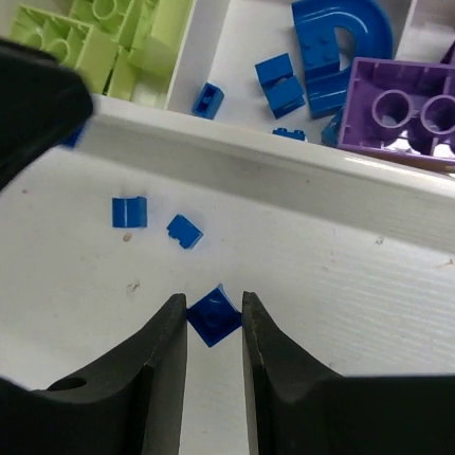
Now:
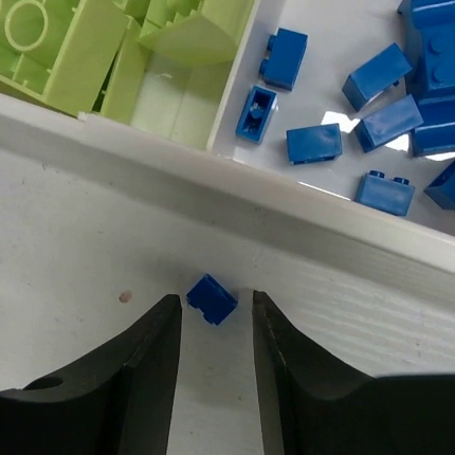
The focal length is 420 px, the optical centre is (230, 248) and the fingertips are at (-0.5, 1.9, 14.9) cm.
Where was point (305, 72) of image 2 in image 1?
[238, 72]
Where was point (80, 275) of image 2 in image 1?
[97, 224]
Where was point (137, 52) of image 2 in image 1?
[127, 69]
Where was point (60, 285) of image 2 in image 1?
[84, 233]
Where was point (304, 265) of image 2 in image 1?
[249, 204]
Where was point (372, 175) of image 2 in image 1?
[279, 130]
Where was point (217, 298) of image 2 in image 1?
[188, 230]
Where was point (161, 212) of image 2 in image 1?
[147, 173]
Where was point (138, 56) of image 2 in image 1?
[128, 71]
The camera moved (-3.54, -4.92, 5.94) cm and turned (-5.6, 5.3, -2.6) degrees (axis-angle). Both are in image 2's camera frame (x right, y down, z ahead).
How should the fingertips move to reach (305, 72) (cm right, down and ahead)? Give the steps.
Match in image 1: (238, 72)
Lens distortion: small
With the camera's turn undone = (238, 72) rotated by (5.6, -5.3, 2.6) degrees = (208, 21)
Parallax in x = 208 − 305 = -97 px
Pixels from centre = 208 − 230 = -22 px
Depth = (focal length × move right − pixels from centre × move ahead) / parallax = (420 × (-3.54) − (-22) × 5.94) / (-97) = (-1486.8 − (-130.68)) / (-97) = -1356.12 / (-97) = 14.0 cm
Right of the camera = (x − centre x) × depth / focal length = (305 − 230) × 14.0 / 420 = 2.5 cm
Down from the camera = (y − centre y) × depth / focal length = (72 − 248) × 14.0 / 420 = -5.9 cm
From the fingertips = (right, down, depth) − fingertips = (2.5, -5.9, 14.0) − (-0.5, 1.9, 14.9) = (3.0, -7.8, -0.9) cm
Is that point where the fingertips would close? no
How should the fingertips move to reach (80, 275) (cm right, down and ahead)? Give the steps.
Match in image 1: (97, 224)
Lens distortion: small
With the camera's turn undone = (97, 224) rotated by (5.6, -5.3, 2.6) degrees = (53, 174)
Parallax in y = 174 − 275 = -101 px
Pixels from centre = 174 − 248 = -74 px
Depth = (focal length × move down − pixels from centre × move ahead) / parallax = (420 × (-4.92) − (-74) × 5.94) / (-101) = (-2066.4 − (-439.56)) / (-101) = -1626.84 / (-101) = 16.1 cm
Right of the camera = (x − centre x) × depth / focal length = (80 − 230) × 16.1 / 420 = -5.8 cm
Down from the camera = (y − centre y) × depth / focal length = (275 − 248) × 16.1 / 420 = 1.0 cm
From the fingertips = (right, down, depth) − fingertips = (-5.8, 1.0, 16.1) − (-0.5, 1.9, 14.9) = (-5.3, -0.9, 1.2) cm
Is that point where the fingertips would close? no
